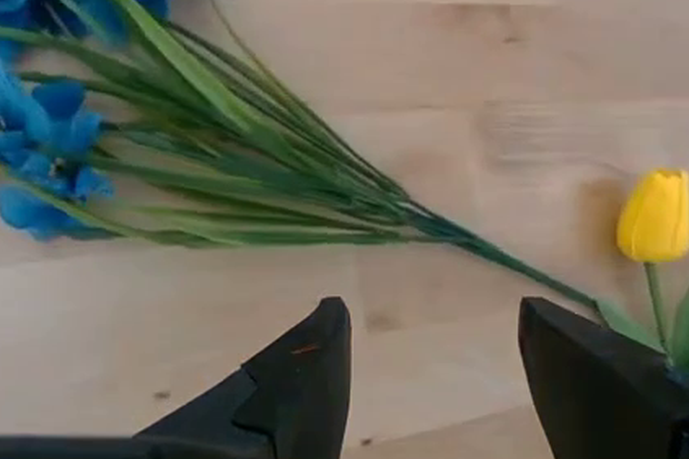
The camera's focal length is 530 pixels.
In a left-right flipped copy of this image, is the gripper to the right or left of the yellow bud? right
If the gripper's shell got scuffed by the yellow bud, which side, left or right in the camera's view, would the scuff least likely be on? left
